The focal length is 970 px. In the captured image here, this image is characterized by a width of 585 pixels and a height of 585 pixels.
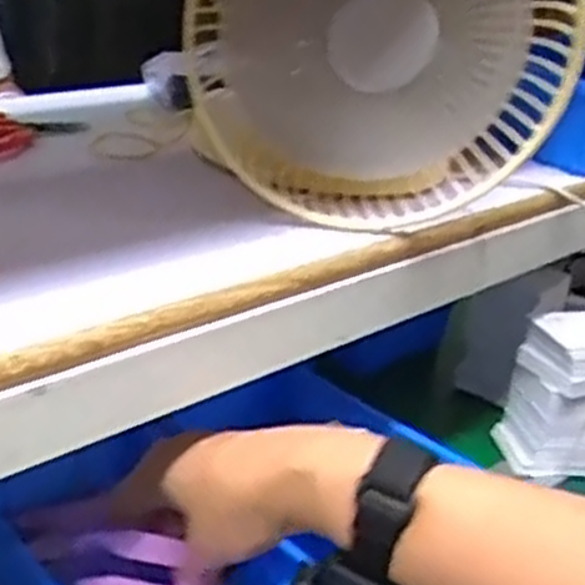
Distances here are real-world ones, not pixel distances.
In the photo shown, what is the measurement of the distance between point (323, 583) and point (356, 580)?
1.8cm

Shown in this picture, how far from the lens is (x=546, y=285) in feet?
2.646

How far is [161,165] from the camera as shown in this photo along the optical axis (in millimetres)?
590

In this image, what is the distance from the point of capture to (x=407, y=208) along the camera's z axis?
54.0 cm

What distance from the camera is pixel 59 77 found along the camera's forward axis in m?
1.249

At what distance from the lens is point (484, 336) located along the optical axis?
846 mm

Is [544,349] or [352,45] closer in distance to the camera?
[352,45]

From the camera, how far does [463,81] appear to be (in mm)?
568

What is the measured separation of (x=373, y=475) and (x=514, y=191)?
0.290m

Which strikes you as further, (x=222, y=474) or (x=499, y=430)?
(x=499, y=430)

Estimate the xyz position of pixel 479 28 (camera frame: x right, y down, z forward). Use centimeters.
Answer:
(10.2, -14.5, 54.2)

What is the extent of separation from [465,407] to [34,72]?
70.9 cm

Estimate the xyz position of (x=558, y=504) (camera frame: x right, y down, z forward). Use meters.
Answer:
(0.107, 0.086, 0.403)

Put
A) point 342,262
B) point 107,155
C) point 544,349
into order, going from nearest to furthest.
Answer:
point 342,262, point 107,155, point 544,349

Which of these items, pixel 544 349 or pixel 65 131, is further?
pixel 544 349

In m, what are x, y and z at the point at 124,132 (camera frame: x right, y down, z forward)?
(-0.111, -0.105, 0.634)

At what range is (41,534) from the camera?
0.591 meters

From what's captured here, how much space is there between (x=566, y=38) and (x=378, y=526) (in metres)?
0.274

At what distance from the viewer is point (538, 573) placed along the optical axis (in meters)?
0.391

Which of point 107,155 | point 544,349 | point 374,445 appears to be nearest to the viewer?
point 374,445

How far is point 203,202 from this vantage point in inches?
22.58

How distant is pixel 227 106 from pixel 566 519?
28.0 cm

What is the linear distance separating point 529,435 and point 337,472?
0.357 meters
